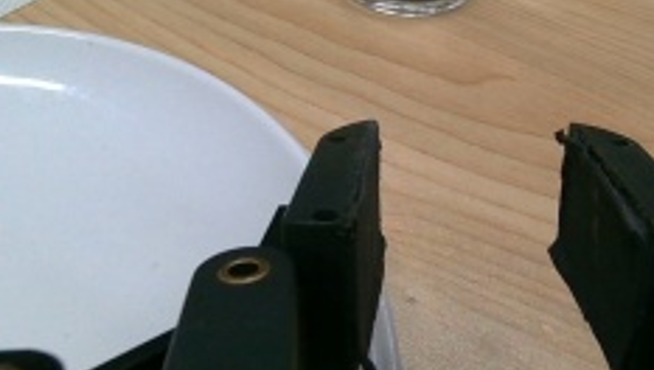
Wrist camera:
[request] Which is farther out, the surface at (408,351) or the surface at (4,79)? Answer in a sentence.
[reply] Of the surface at (408,351) and the surface at (4,79), the more remote from the camera is the surface at (4,79).
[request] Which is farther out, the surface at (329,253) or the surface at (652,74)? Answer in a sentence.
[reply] Of the surface at (329,253) and the surface at (652,74), the more remote from the camera is the surface at (652,74).
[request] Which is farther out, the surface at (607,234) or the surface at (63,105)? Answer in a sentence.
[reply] Of the surface at (607,234) and the surface at (63,105), the more remote from the camera is the surface at (63,105).
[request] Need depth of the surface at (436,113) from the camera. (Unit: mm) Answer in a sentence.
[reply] Measured from the camera, the surface at (436,113) is 186 mm away.
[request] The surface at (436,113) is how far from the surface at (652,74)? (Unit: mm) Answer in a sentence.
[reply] The estimated distance from the surface at (436,113) to the surface at (652,74) is 81 mm.
